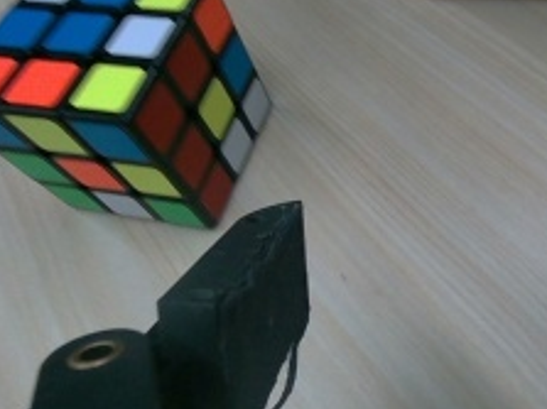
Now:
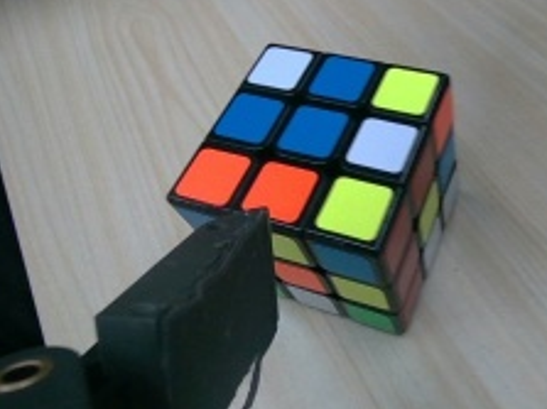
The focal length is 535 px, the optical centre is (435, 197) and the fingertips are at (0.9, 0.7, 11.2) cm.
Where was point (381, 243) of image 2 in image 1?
[132, 115]
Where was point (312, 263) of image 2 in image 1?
[89, 151]
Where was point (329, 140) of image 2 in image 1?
[90, 37]
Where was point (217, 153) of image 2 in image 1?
out of view
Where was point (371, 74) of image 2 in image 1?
out of view
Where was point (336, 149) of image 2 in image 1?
[95, 44]
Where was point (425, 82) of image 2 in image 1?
out of view
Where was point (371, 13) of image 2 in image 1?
out of view
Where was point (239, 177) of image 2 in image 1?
[3, 75]
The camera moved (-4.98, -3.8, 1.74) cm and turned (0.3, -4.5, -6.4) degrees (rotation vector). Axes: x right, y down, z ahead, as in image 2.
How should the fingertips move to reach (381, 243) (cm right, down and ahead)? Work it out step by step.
Same point in image 1: (132, 115)
Lens distortion: small
Corrected for the turn = (132, 115) rotated by (-0.3, 4.5, 6.4) degrees = (196, 91)
Shift in x = 196 - 381 = -185 px
Pixels from centre = 196 - 435 = -239 px
Depth = (focal length * move right - pixels from centre * move ahead) / shift = (535 * (-4.98) - (-239) * 1.74) / (-185) = (-2664.3 - (-415.86)) / (-185) = -2248.44 / (-185) = 12.2 cm
Right of the camera = (x - centre x) * depth / focal length = (381 - 435) * 12.2 / 535 = -1.2 cm
Down from the camera = (y - centre y) * depth / focal length = (243 - 197) * 12.2 / 535 = 1.0 cm
Offset = (right, down, depth) - fingertips = (-1.2, 1.0, 12.2) - (0.9, 0.7, 11.2) = (-2.1, 0.3, 1.0) cm
Between the fingers? maybe
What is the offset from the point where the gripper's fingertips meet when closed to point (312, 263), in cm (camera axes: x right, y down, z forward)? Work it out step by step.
Same point in image 1: (89, 151)
Lens distortion: small
Corrected for the turn = (89, 151) rotated by (-0.3, 4.5, 6.4) degrees = (153, 122)
Shift in x = 153 - 312 = -159 px
Pixels from centre = 153 - 435 = -282 px
Depth = (focal length * move right - pixels from centre * move ahead) / shift = (535 * (-4.98) - (-282) * 1.74) / (-159) = (-2664.3 - (-490.68)) / (-159) = -2173.62 / (-159) = 13.7 cm
Right of the camera = (x - centre x) * depth / focal length = (312 - 435) * 13.7 / 535 = -3.1 cm
Down from the camera = (y - centre y) * depth / focal length = (263 - 197) * 13.7 / 535 = 1.7 cm
Offset = (right, down, depth) - fingertips = (-3.1, 1.7, 13.7) - (0.9, 0.7, 11.2) = (-4.0, 1.0, 2.5) cm
Between the fingers? no
